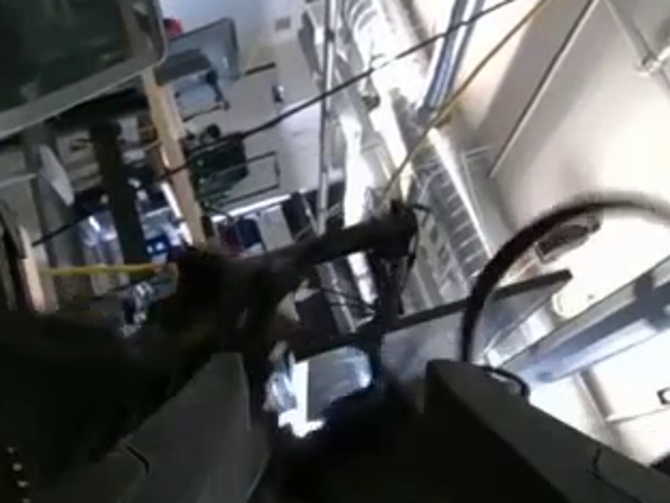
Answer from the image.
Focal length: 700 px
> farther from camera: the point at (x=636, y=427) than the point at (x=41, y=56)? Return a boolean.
True
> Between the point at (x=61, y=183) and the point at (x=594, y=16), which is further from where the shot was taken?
The point at (x=594, y=16).
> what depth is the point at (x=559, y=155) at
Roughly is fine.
13 ft.
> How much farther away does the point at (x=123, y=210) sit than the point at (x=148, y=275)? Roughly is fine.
6 ft.
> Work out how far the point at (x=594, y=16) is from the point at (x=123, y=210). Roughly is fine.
8 ft.
